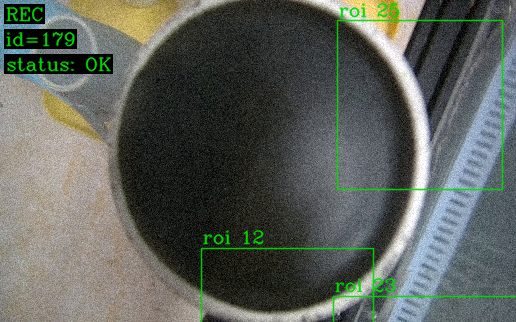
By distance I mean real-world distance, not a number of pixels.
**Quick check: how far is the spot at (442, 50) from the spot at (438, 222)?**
185 mm

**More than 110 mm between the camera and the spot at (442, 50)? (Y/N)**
Y

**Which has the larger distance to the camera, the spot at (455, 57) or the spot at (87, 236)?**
the spot at (87, 236)

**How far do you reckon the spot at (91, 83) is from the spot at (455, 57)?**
359 mm

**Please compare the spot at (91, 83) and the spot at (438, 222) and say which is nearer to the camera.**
the spot at (91, 83)

